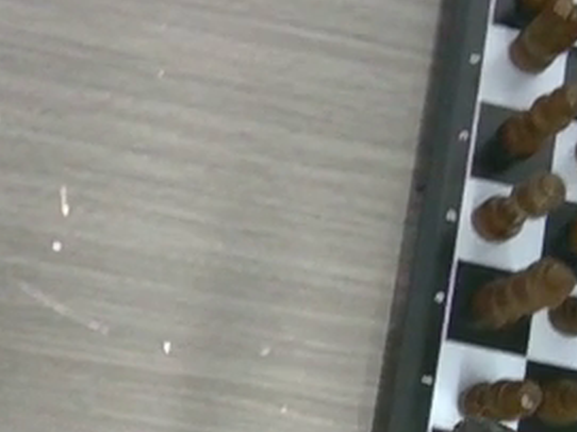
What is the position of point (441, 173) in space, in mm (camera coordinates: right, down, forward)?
(56, -15, 357)

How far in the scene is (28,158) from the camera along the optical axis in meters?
0.344

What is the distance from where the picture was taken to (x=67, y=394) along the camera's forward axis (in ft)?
1.067

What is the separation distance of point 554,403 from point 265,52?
17.2 centimetres

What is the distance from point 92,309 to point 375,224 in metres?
0.114

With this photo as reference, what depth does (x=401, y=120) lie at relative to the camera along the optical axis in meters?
0.378

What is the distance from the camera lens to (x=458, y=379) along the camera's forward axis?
13.31 inches

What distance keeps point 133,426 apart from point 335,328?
0.085 metres

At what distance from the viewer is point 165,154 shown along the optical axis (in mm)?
355

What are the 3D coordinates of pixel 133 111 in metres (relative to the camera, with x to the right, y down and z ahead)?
(-0.061, -0.040, 0.357)

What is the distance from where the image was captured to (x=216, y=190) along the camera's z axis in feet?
1.167

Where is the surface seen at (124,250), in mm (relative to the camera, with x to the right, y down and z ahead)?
(-62, 13, 343)

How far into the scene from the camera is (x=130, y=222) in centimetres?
34.6

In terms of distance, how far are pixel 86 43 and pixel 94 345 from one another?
0.118 m

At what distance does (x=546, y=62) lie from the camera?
1.206 feet

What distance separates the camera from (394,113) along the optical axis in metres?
0.378

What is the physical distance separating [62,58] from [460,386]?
0.638ft
